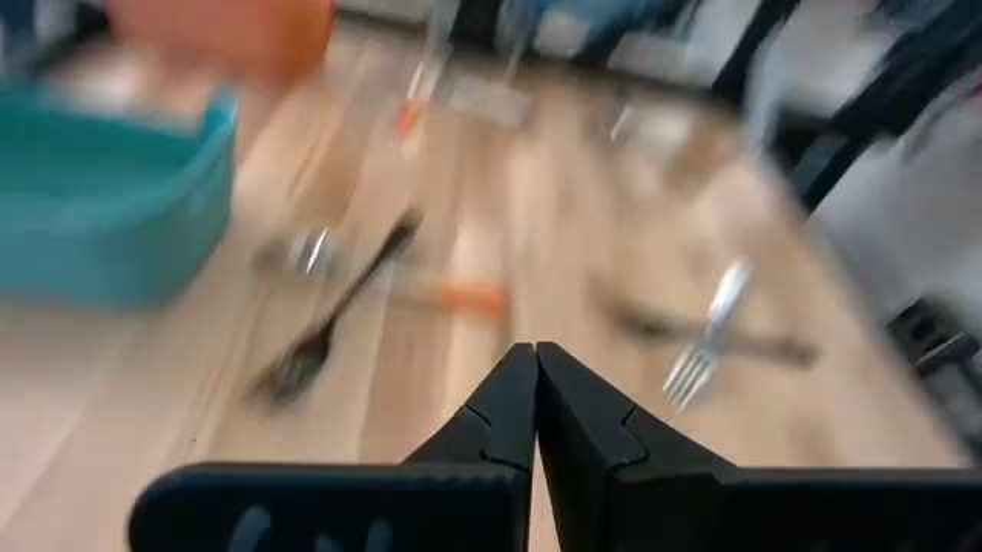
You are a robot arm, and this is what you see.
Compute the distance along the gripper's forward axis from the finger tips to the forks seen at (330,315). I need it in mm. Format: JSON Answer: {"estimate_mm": 188}
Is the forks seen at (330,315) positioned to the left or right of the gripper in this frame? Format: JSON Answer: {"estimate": "left"}
